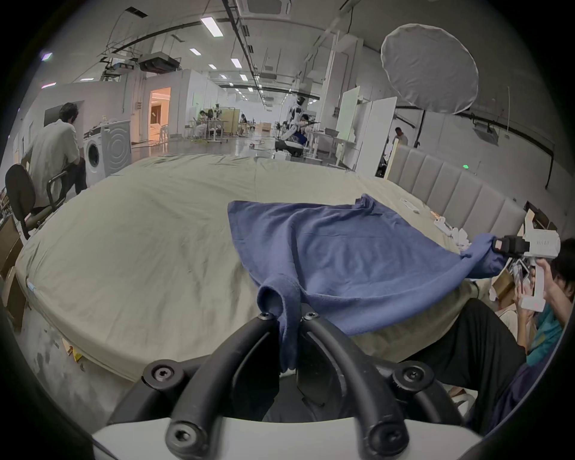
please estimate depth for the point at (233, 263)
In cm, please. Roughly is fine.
28
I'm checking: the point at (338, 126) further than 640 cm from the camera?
no
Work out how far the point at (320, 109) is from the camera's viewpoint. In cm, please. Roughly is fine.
484
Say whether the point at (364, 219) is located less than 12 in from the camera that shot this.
no
